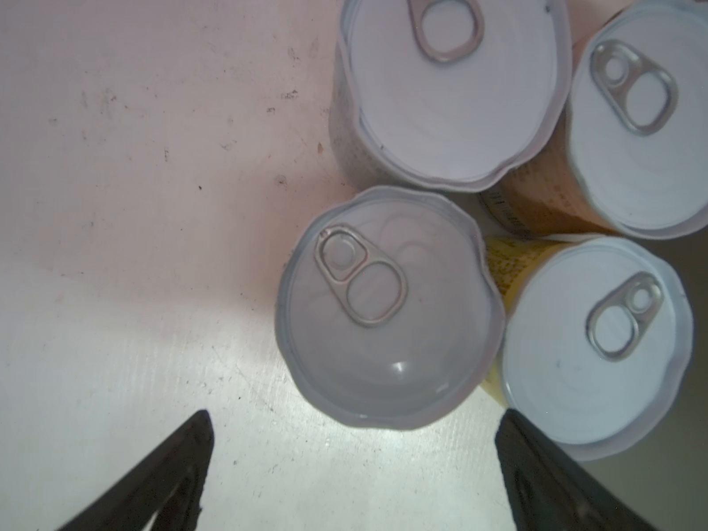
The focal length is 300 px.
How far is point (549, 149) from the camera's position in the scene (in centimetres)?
10.4

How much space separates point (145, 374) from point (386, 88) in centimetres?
16.2

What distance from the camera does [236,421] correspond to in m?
0.15

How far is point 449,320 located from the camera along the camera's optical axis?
0.322 ft

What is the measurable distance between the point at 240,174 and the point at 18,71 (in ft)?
0.33

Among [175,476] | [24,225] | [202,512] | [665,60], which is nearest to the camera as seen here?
[175,476]

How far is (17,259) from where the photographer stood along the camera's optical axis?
13.6 centimetres

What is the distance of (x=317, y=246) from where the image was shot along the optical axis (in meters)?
0.09

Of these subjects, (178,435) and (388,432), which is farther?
(388,432)

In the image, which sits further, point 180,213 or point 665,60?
point 180,213

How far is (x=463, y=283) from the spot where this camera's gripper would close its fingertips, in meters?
0.06

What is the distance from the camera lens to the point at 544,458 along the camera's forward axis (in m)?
0.07

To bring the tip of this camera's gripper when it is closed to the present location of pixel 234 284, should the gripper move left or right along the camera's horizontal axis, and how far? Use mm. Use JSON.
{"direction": "left", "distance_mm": 58}

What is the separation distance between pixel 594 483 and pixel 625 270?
0.235 feet

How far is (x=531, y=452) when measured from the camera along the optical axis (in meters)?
0.08

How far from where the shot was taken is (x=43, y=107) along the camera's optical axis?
0.13 metres

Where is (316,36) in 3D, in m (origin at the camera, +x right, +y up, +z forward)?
(-0.018, 0.103, 0.141)

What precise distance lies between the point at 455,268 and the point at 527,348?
0.04 metres

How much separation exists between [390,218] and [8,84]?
177mm

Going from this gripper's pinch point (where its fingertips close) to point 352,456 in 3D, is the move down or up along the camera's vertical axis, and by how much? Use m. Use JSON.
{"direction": "down", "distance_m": 0.048}

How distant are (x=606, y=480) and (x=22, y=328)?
11.81 inches

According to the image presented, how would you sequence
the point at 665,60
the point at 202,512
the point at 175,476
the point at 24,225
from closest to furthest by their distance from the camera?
the point at 175,476 → the point at 665,60 → the point at 24,225 → the point at 202,512

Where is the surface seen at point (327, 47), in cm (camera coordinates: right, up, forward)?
(-1.3, 9.9, 14.2)

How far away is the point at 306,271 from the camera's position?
0.09 meters

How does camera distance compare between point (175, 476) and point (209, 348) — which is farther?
point (209, 348)

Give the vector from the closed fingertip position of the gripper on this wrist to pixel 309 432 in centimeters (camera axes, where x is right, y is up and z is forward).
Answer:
(-2.3, -3.4, 6.5)

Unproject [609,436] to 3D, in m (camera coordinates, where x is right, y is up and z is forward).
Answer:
(0.094, -0.059, 0.110)
